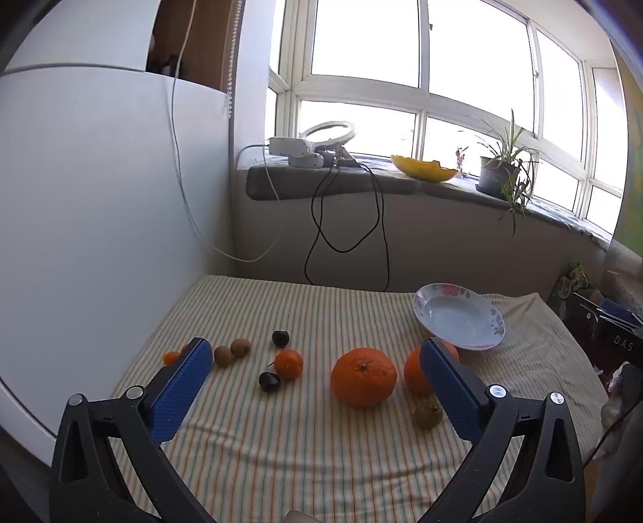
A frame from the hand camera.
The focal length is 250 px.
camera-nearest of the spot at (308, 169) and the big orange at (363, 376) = the big orange at (363, 376)
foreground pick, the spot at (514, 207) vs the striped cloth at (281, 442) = the striped cloth at (281, 442)
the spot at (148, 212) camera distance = 29.5 cm
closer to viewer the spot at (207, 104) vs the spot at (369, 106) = the spot at (207, 104)
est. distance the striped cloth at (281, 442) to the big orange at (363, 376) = 11.2 cm
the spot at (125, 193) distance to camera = 23.9 cm
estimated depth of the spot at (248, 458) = 18.4 cm
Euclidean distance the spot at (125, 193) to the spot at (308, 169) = 41.5 cm
